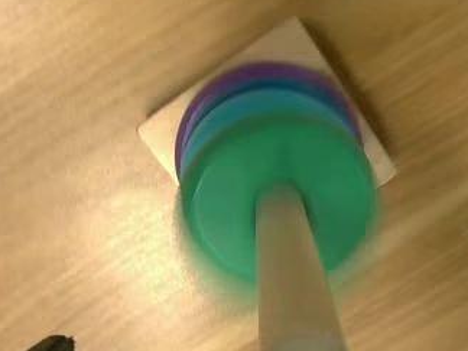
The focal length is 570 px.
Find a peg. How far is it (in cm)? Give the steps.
Position in the image: (293, 296)
Edges: (257, 299), (332, 294)
Apparent size = sqrt((332 - 257)^2 + (299 - 294)^2) = 75 px
Physical size ≈ 1.4 cm
Distance = focal length * physical size / apparent size = 570 * 1.4 / 75 = 10.6 cm
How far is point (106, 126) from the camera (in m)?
0.262
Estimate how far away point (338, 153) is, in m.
0.166
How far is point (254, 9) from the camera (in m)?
0.253
